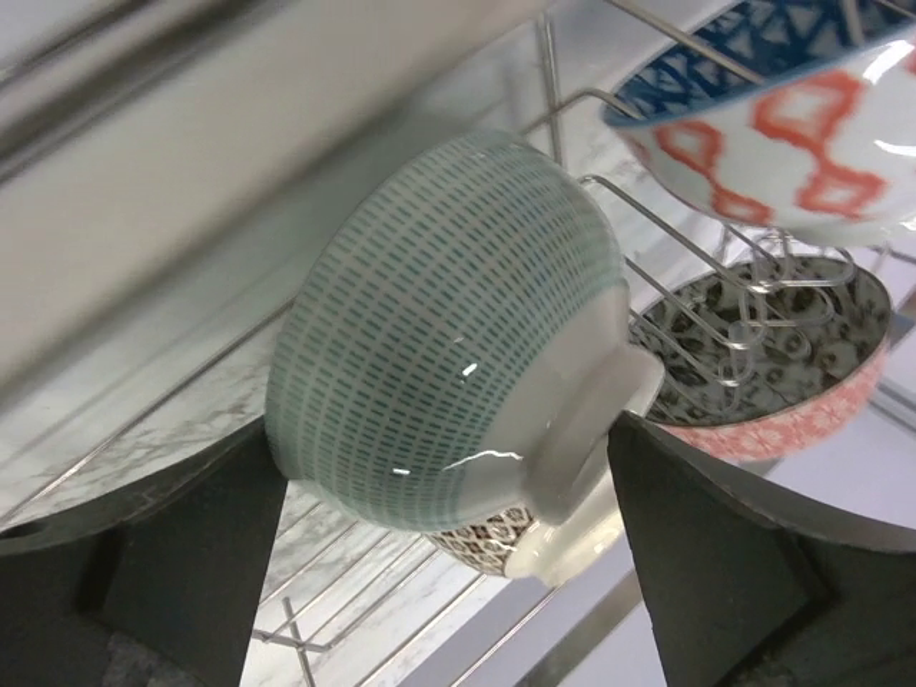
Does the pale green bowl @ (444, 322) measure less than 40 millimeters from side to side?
No.
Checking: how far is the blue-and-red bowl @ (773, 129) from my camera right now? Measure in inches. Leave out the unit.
4.1
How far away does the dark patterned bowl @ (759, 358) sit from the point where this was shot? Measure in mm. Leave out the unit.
255
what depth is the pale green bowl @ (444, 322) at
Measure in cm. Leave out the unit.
10.9
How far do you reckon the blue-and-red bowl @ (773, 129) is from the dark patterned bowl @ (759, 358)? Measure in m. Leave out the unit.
0.176
